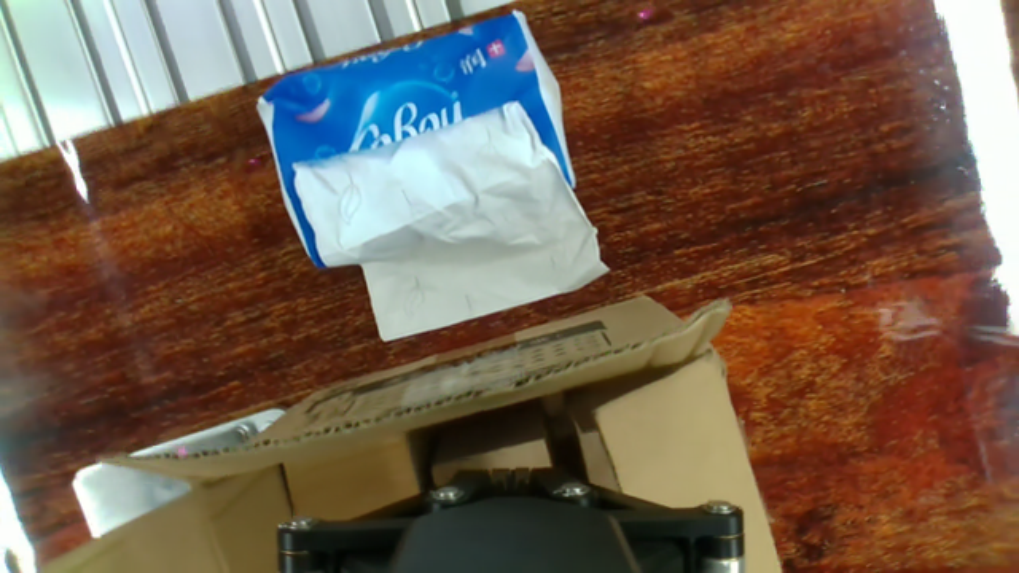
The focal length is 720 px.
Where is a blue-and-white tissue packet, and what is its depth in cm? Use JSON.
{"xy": [416, 129], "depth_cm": 35.5}
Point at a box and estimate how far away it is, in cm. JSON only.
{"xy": [631, 365], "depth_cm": 25.4}
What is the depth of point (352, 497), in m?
0.357
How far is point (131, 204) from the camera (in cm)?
41.2
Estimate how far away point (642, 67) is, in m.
0.405
